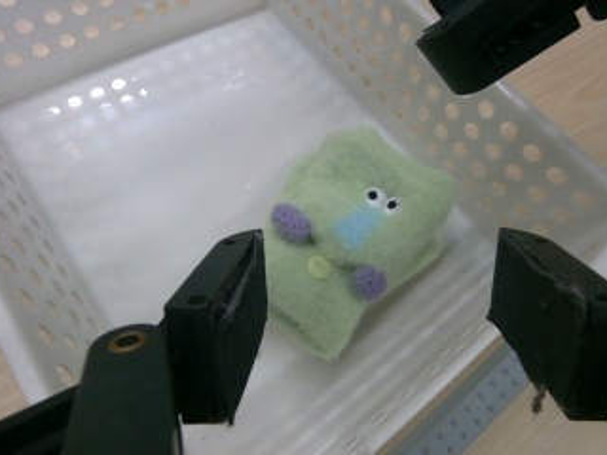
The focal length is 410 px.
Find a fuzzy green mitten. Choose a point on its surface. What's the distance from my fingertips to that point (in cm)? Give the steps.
Where the fingertips would meet: at (384, 255), depth ≈ 11.4 cm
Fuzzy green mitten: at (365, 203), depth ≈ 20.1 cm
Ahead = object depth − fingertip depth = 20.1 − 11.4 = 8.7 cm
Right of the fingertips ≈ -0.2 cm
Down from the fingertips ≈ -1.9 cm
Distance = √(ahead² + right² + down²) = √(8.7² + (-0.2)² + (-1.9)²) = 8.9 cm
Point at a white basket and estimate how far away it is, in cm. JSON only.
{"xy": [137, 109], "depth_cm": 25.7}
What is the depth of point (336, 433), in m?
0.192
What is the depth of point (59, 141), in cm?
24.0
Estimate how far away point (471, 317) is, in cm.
22.5
